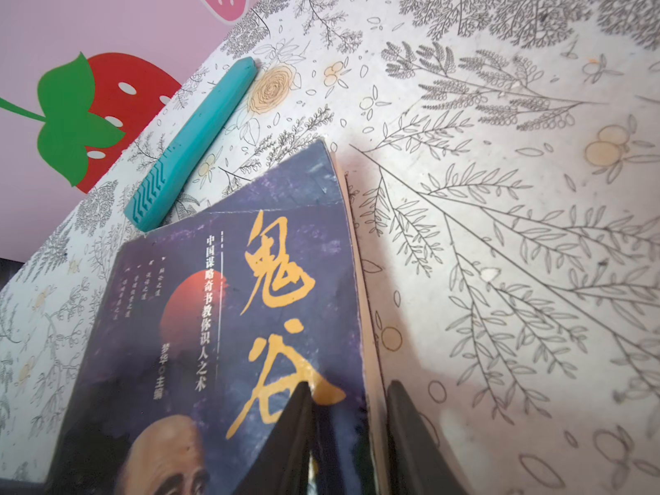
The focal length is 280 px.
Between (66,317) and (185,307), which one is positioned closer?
(185,307)

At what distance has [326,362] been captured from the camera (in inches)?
3.91

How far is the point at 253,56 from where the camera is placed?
22.5 centimetres

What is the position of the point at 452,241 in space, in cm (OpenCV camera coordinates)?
(4.8, -0.2, 10.5)

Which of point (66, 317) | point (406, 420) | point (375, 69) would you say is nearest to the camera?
point (406, 420)

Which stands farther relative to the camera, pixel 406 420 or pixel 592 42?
pixel 592 42

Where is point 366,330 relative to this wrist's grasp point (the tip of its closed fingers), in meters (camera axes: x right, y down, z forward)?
(0.008, -0.020, 0.008)

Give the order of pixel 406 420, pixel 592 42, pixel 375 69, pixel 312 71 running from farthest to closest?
pixel 312 71 → pixel 375 69 → pixel 592 42 → pixel 406 420

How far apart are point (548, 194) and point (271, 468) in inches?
4.56

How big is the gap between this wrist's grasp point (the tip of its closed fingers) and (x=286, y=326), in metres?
0.03

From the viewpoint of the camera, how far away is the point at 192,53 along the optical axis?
31.5cm

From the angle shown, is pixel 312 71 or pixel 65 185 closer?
pixel 312 71

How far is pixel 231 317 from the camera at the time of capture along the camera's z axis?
0.12 m

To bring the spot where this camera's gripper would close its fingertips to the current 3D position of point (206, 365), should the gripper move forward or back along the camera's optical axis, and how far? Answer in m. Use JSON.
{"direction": "forward", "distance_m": 0.026}

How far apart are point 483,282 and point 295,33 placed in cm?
21.4

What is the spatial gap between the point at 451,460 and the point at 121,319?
165 millimetres

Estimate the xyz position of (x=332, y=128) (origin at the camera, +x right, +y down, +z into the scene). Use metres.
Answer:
(0.002, -0.064, 0.157)

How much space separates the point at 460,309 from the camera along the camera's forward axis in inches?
3.80

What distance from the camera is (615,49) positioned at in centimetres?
9.8

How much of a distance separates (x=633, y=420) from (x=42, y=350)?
338 millimetres

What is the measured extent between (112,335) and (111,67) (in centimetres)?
27.4

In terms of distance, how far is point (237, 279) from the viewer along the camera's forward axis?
132mm

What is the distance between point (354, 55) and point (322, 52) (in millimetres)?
28

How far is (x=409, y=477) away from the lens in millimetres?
64

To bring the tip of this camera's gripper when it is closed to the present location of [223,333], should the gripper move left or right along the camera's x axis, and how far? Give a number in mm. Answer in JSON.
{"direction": "left", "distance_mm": 52}

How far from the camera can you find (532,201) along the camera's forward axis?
0.314ft

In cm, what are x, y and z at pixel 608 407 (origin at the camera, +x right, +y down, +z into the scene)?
(7.7, 4.1, 7.1)
